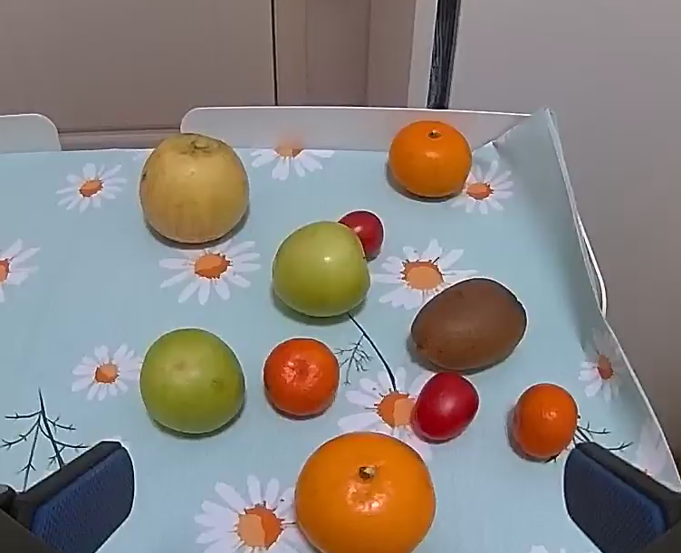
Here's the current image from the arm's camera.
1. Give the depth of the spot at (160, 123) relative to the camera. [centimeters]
About 151.9 centimeters from the camera.
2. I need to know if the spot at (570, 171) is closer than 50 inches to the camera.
yep
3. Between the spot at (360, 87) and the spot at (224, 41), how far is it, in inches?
It comes to 12.5 inches.
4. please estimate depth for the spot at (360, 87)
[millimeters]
Estimated at 1460 millimeters.
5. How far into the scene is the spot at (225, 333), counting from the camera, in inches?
Roughly 15.4 inches.
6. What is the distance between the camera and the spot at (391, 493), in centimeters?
The spot at (391, 493) sits about 27.0 centimeters away.
